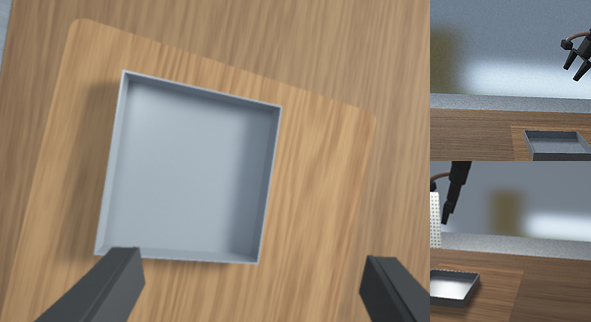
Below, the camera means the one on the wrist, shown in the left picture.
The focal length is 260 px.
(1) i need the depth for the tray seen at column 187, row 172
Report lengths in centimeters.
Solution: Estimated at 35.3 cm.
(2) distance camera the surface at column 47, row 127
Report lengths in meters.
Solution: The camera is 0.333 m from the surface at column 47, row 127.
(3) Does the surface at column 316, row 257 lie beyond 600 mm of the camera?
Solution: No.
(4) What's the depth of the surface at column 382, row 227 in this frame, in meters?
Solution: Around 0.402 m.
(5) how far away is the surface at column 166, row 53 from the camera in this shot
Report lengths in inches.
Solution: It's about 13.9 in away.
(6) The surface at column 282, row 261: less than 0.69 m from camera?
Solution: Yes.
